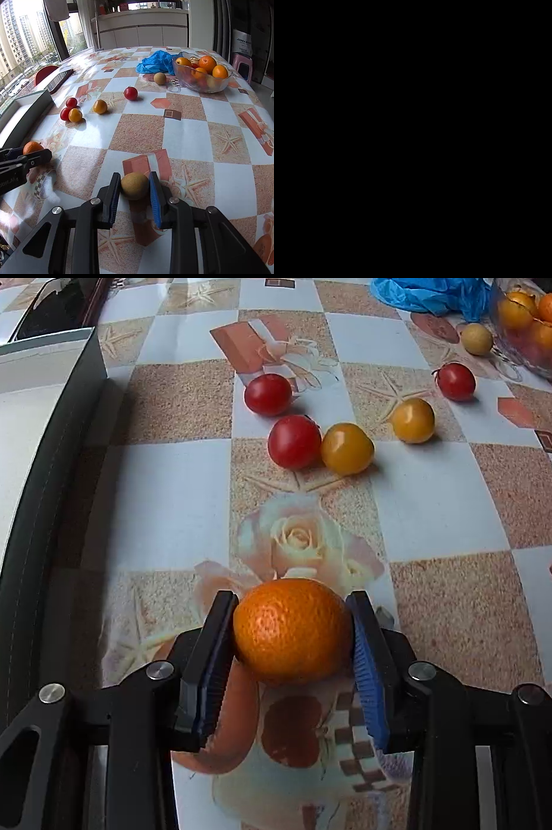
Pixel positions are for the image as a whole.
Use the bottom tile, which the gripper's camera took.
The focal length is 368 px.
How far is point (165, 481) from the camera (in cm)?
15.7
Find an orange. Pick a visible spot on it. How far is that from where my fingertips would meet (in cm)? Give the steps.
Where the fingertips would meet: at (292, 603), depth: about 13.1 cm
Orange: at (292, 631), depth: about 9.0 cm
Forward = object depth - fingertip depth = 9.0 - 13.1 = -4.1 cm
Right of the fingertips: about 0.0 cm
Down from the fingertips: about -0.3 cm
Distance = sqrt(forward^2 + right^2 + down^2) = sqrt((-4.1)^2 + 0.0^2 + (-0.3)^2) = 4.1 cm
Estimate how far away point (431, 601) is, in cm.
13.7
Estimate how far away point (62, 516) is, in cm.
14.1
